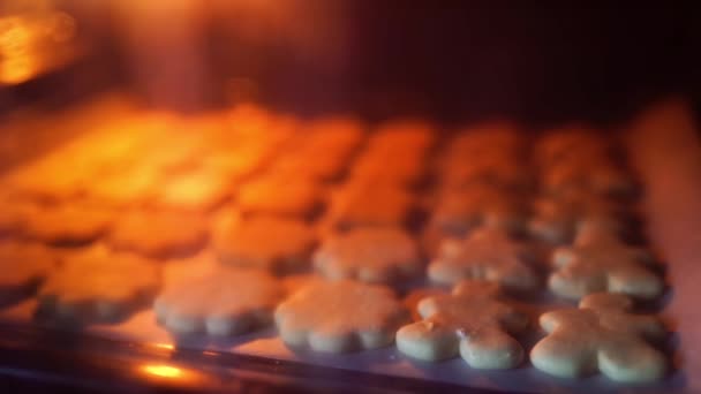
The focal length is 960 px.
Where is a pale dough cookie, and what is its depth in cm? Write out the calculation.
Pixel: (340, 317)
Edge pixels: (276, 319), (407, 313)
Span in the image = √((407 - 276)² + (319 - 313)²) = 131 px
Real span ≈ 5.9 cm
Distance from the camera = focal length × real span / span in the image = 960 × 5.9 / 131 = 43.2 cm
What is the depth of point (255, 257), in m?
0.490
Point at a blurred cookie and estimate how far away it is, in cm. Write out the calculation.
Pixel: (219, 302)
Edge pixels: (155, 311), (283, 294)
Span in the image = √((283 - 155)² + (311 - 294)²) = 129 px
Real span ≈ 5.9 cm
Distance from the camera = focal length × real span / span in the image = 960 × 5.9 / 129 = 43.9 cm
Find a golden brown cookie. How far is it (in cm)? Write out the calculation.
Pixel: (601, 341)
Edge pixels: (536, 343), (663, 355)
Span in the image = √((663 - 536)² + (355 - 343)²) = 128 px
Real span ≈ 5.3 cm
Distance from the camera = focal length × real span / span in the image = 960 × 5.3 / 128 = 39.8 cm
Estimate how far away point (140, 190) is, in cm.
57.3
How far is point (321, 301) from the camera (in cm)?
44.4
